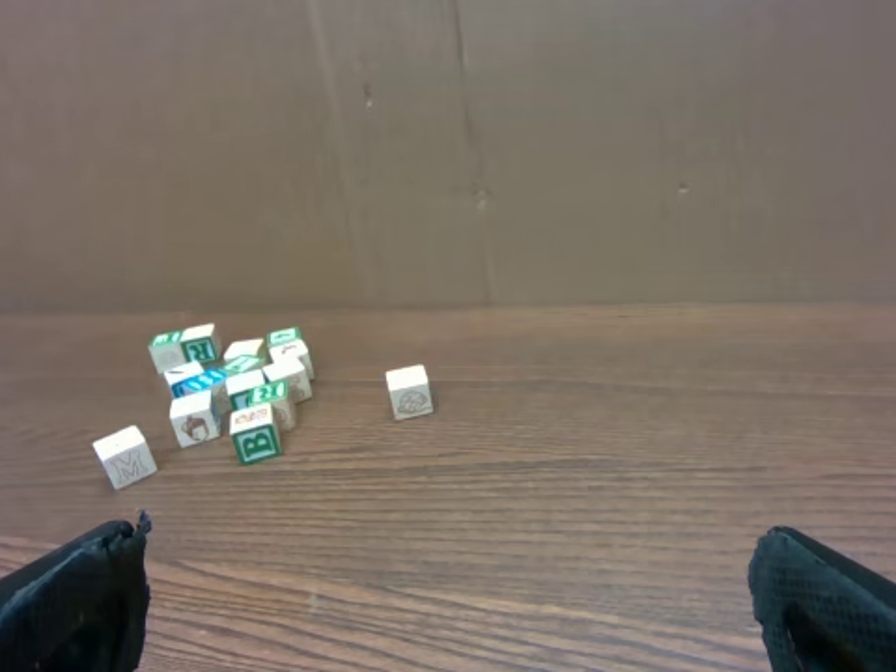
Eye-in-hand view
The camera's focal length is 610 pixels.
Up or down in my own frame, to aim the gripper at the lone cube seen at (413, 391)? down
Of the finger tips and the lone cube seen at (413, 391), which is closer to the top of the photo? the lone cube seen at (413, 391)
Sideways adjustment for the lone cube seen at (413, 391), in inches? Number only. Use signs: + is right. -1.6
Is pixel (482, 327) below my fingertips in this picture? no
